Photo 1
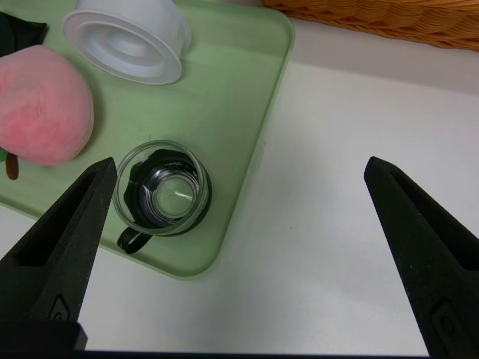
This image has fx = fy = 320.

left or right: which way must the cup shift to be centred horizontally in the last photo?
Right

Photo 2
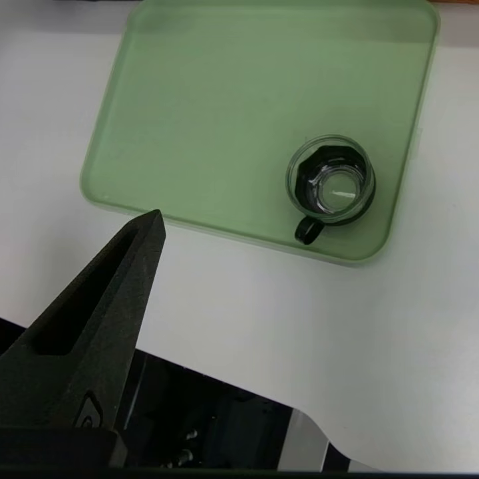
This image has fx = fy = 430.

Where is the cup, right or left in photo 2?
Right

